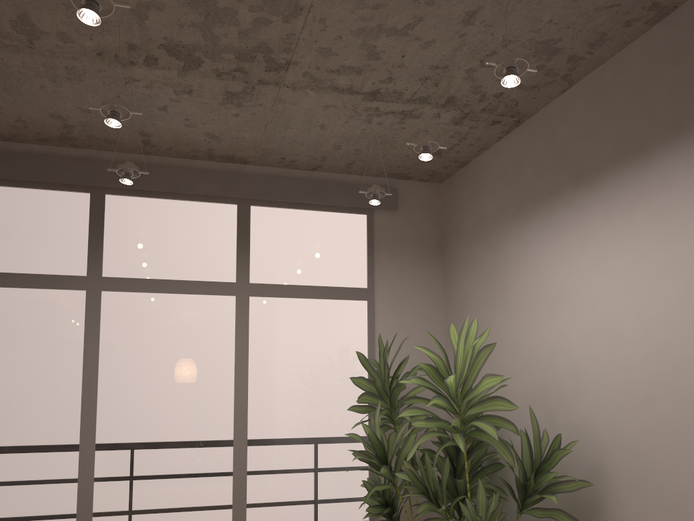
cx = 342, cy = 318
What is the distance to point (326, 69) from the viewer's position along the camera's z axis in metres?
3.15

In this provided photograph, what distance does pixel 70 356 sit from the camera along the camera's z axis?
4.05 metres

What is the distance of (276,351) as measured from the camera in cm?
444

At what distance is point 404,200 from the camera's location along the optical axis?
191 inches

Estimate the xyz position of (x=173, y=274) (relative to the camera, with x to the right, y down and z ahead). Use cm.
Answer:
(-121, -32, 429)

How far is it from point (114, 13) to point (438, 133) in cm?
210

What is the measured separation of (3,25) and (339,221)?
2.53 metres

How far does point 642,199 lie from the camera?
2.81 meters

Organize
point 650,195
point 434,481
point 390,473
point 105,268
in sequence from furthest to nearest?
point 105,268 > point 390,473 > point 434,481 > point 650,195

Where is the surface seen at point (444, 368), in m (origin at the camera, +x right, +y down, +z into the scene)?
(0.52, 0.25, 3.04)

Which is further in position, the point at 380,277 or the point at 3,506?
the point at 380,277

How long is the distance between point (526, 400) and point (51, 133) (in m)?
3.52

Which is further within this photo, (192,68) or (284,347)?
(284,347)

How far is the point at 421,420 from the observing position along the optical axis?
2.95 metres

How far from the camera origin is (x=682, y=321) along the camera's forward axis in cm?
258

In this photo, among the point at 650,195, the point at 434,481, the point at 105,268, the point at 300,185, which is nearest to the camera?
the point at 650,195

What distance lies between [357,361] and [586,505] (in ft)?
6.49

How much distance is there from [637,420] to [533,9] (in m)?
1.93

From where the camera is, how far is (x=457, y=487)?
3453mm

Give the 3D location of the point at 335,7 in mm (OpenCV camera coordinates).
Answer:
(-32, -1368, 2635)

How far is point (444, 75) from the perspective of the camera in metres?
3.22

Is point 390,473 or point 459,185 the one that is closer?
point 390,473

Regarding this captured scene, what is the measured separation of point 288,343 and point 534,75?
7.93 ft
